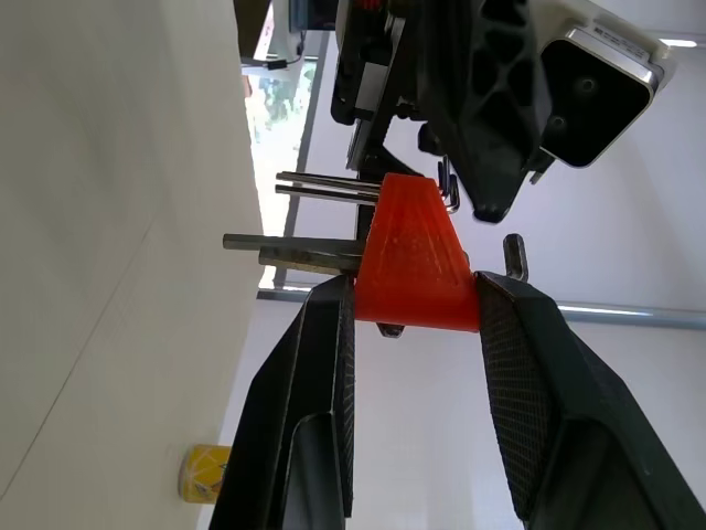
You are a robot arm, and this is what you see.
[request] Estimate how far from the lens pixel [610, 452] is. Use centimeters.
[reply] 5.6 cm
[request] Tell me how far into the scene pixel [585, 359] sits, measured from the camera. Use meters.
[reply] 0.065 m
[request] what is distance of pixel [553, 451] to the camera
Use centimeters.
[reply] 6.0 cm
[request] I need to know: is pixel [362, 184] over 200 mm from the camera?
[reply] no
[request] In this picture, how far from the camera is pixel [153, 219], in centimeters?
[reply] 37.9 cm
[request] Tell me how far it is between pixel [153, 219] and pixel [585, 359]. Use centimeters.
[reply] 38.0 cm
